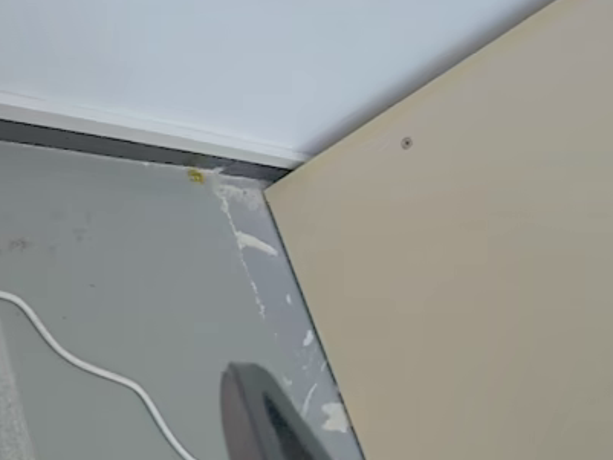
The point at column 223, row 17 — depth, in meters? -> It's roughly 0.749 meters from the lens.
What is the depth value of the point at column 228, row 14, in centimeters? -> About 74.8 centimeters from the camera.
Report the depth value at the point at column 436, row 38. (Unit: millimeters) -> Around 934 millimeters.
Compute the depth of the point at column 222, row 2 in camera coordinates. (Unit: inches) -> It's about 28.7 inches away.
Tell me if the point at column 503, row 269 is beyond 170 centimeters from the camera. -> nope
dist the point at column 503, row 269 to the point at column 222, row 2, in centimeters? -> ~40.3 centimeters
